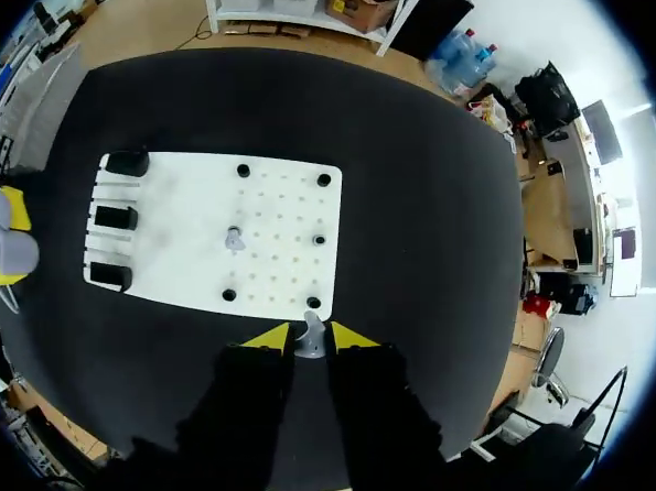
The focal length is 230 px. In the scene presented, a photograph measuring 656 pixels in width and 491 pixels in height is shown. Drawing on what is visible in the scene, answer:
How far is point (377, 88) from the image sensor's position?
0.26 meters

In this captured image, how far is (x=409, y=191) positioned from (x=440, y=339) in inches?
7.68

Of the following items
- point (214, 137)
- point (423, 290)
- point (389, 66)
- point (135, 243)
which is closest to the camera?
point (135, 243)

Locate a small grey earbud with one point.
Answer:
(311, 335)

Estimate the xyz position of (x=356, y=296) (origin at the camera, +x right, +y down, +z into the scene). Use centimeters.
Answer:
(3.0, 5.3, 23.9)

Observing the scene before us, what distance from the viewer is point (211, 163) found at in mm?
204

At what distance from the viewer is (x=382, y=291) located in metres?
0.25

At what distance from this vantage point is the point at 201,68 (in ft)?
0.68

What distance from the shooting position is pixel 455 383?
0.27 meters

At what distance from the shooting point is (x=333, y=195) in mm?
233

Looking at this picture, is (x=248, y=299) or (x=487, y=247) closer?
(x=248, y=299)

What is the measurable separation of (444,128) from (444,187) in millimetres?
101

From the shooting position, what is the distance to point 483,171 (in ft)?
0.99

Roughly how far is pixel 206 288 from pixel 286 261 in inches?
3.25

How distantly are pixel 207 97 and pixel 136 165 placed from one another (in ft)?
0.40

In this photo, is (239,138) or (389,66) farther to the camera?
(389,66)

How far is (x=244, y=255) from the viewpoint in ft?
0.69

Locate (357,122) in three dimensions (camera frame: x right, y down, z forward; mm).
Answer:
(37, -147, 251)
